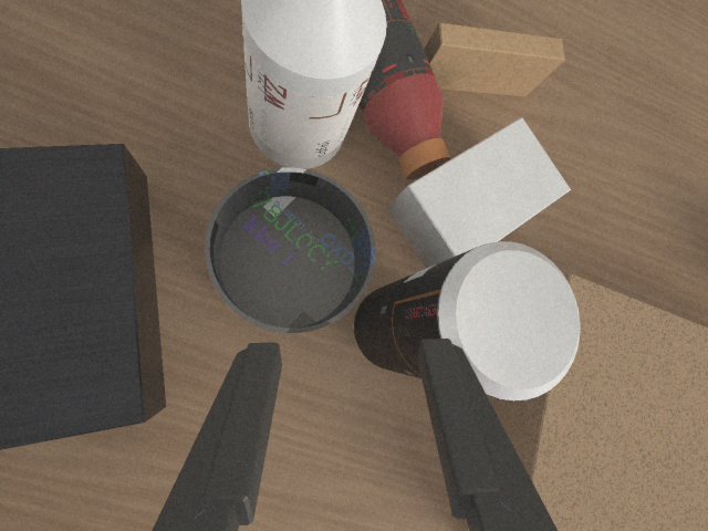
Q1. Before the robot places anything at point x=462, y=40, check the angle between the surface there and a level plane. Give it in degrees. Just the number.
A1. 1

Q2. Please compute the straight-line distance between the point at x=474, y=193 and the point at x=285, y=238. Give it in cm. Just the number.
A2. 11.7

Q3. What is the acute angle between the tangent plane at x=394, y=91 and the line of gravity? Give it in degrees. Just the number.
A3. 58

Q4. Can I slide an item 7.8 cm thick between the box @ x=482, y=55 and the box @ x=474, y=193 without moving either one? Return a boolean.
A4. False

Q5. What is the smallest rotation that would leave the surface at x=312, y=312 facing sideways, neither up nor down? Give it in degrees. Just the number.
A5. 90

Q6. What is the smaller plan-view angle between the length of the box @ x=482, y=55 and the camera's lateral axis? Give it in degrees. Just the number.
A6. 3

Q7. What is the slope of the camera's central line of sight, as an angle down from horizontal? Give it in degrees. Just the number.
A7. 74

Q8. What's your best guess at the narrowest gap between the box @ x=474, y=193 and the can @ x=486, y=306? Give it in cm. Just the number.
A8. 1.7

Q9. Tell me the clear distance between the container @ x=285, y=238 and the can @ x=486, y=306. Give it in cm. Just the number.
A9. 0.7

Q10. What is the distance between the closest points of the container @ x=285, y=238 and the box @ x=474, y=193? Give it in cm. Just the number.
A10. 3.0

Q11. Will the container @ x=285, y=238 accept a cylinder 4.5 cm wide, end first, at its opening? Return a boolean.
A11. True

